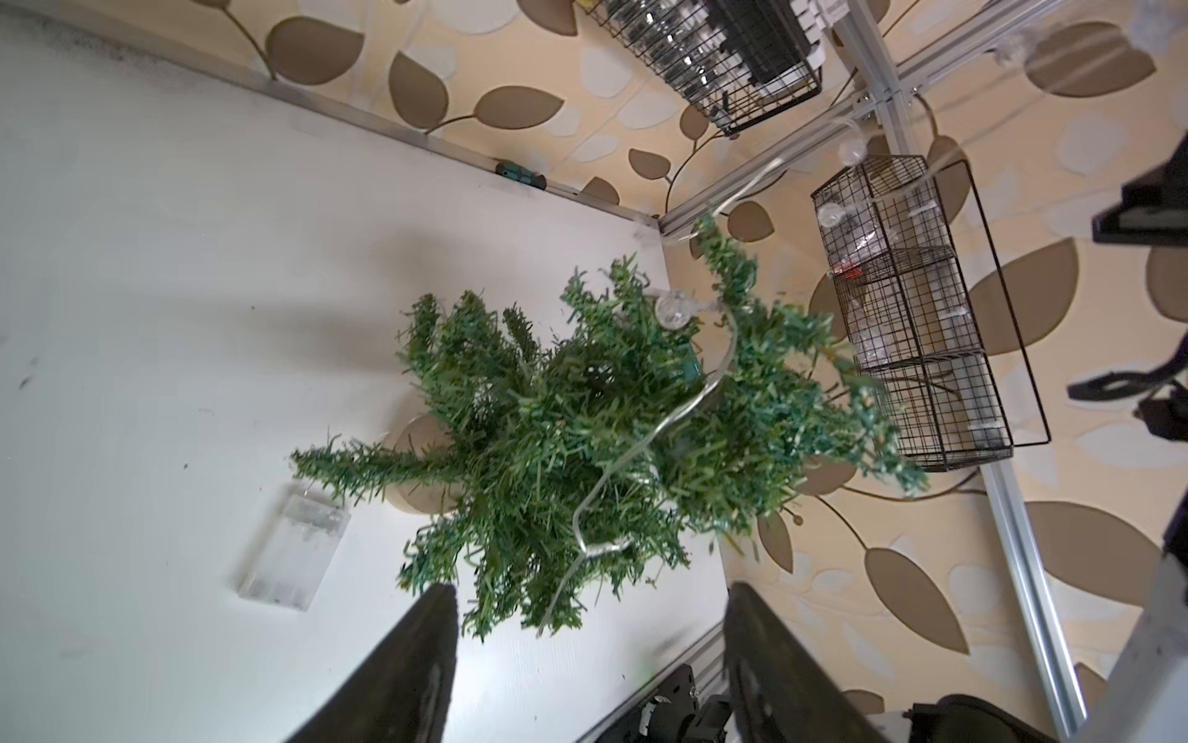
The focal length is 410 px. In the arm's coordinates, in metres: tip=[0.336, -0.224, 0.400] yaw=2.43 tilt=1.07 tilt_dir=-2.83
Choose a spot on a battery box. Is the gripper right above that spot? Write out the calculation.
Battery box: at (293, 550)
Where the gripper would land: (283, 562)
Offset right in the image ≈ 0.006 m
Offset up in the image ≈ 0.009 m
Image right, in the arm's axes = (cos(yaw), sin(yaw)) = (cos(2.43), sin(2.43)) = (-0.757, 0.653)
Image up, in the arm's axes = (-sin(yaw), cos(yaw)) = (-0.653, -0.757)
Move = offset right · image right + offset up · image up = 0.006 · (-0.757, 0.653) + 0.009 · (-0.653, -0.757) = (-0.010, -0.003) m
Goal = tip + move = (0.336, -0.224) + (-0.010, -0.003) = (0.326, -0.227) m
Length of the move = √((-0.010)² + (-0.003)²) = 0.010 m
Lined up (within 0.02 m)? 0.010 < 0.02, so yes
